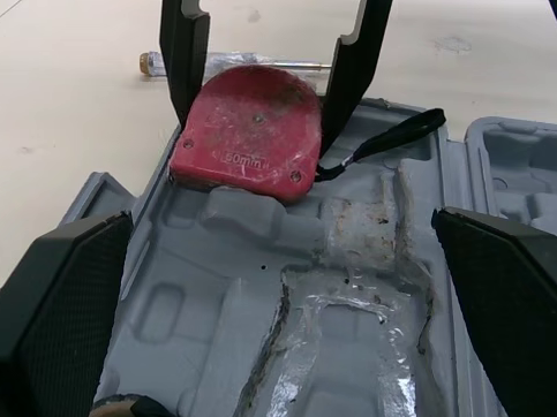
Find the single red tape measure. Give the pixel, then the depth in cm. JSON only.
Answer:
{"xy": [250, 133], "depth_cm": 18.4}

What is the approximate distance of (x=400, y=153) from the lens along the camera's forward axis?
0.694 feet

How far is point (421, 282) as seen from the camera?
6.46 inches

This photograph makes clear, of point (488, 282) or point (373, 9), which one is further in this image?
point (373, 9)

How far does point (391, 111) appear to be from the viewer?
8.45 inches

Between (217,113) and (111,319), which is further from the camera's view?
(217,113)

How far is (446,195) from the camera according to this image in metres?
0.179

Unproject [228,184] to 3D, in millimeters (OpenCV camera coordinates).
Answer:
(-20, -10, 181)

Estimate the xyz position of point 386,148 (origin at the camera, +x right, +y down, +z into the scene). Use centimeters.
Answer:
(4.8, -2.7, 20.5)

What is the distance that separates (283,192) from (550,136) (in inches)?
4.78

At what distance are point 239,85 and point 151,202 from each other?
6.2cm

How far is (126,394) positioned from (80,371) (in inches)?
3.11

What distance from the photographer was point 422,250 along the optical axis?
0.541 ft

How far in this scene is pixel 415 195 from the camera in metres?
0.182

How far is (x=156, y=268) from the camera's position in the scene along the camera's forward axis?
0.172 m

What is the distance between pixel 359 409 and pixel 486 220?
3.19 inches

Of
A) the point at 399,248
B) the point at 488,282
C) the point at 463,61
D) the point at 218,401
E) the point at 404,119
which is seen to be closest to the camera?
the point at 488,282

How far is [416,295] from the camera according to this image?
167 millimetres
